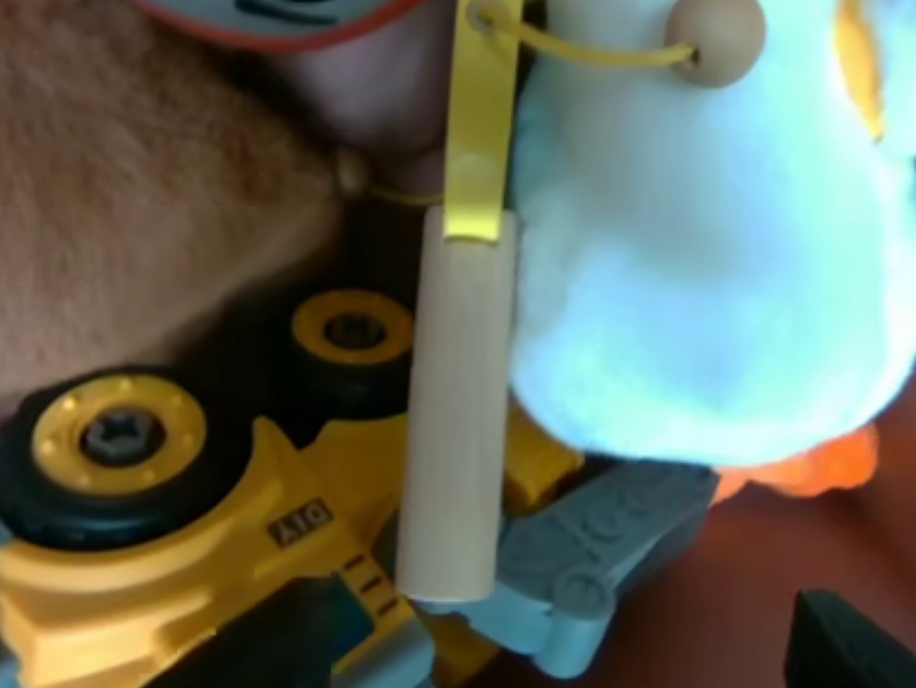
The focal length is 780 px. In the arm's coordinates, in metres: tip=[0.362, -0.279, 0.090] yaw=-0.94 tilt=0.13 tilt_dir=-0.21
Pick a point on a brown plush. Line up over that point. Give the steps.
Brown plush: at (10, 192)
Spot straight below the gripper: (536, 447)
Error right in the image ≈ -0.063 m
Error up in the image ≈ 0.049 m
Image right, in the arm's axes = (cos(yaw), sin(yaw)) = (cos(-0.94), sin(-0.94)) = (0.590, -0.808)
Image up, in the arm's axes = (-sin(yaw), cos(yaw)) = (0.808, 0.590)
Move = error right × image right + error up × image up = -0.063 × (0.590, -0.808) + 0.049 × (0.808, 0.590) = (0.002, 0.080) m
Target = tip + move = (0.362, -0.279) + (0.002, 0.080) = (0.364, -0.199) m
Distance to move = √(0.002² + 0.080²) = 0.080 m
Lined up already (within 0.02 m)? 0.080 ≥ 0.02, so no
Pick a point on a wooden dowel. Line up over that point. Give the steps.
Wooden dowel: at (447, 425)
Spot straight below the gripper: (536, 447)
Error right in the image ≈ -0.014 m
Error up in the image ≈ 0.014 m
Image right, in the arm's axes = (cos(yaw), sin(yaw)) = (cos(-0.94), sin(-0.94)) = (0.590, -0.808)
Image up, in the arm's axes = (-sin(yaw), cos(yaw)) = (0.808, 0.590)
Move = error right × image right + error up × image up = -0.014 × (0.590, -0.808) + 0.014 × (0.808, 0.590) = (0.003, 0.020) m
Target = tip + move = (0.362, -0.279) + (0.003, 0.020) = (0.365, -0.259) m
Distance to move = √(0.003² + 0.020²) = 0.02022 m
Lined up already (within 0.02 m)? 0.02022 ≥ 0.02, so no
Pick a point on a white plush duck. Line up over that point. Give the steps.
White plush duck: at (706, 219)
Spot straight below the gripper: (536, 447)
Error right in the image ≈ 0.021 m
Error up in the image ≈ 0.044 m
Image right, in the arm's axes = (cos(yaw), sin(yaw)) = (cos(-0.94), sin(-0.94)) = (0.590, -0.808)
Image up, in the arm's axes = (-sin(yaw), cos(yaw)) = (0.808, 0.590)
Move = error right × image right + error up × image up = 0.021 × (0.590, -0.808) + 0.044 × (0.808, 0.590) = (0.048, 0.009) m
Target = tip + move = (0.362, -0.279) + (0.048, 0.009) = (0.410, -0.270) m
Distance to move = √(0.048² + 0.009²) = 0.049 m
Lined up already (within 0.02 m)? 0.049 ≥ 0.02, so no
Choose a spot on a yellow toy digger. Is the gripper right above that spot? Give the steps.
Yellow toy digger: at (154, 542)
Spot straight below the gripper: (536, 447)
Error right in the image ≈ -0.054 m
Error up in the image ≈ 0.002 m
Image right, in the arm's axes = (cos(yaw), sin(yaw)) = (cos(-0.94), sin(-0.94)) = (0.590, -0.808)
Image up, in the arm's axes = (-sin(yaw), cos(yaw)) = (0.808, 0.590)
Move = error right × image right + error up × image up = -0.054 × (0.590, -0.808) + 0.002 × (0.808, 0.590) = (-0.030, 0.045) m
Target = tip + move = (0.362, -0.279) + (-0.030, 0.045) = (0.332, -0.234) m
Distance to move = √((-0.030)² + 0.045²) = 0.054 m
Lined up (within 0.02 m)? 0.054 ≥ 0.02, so no
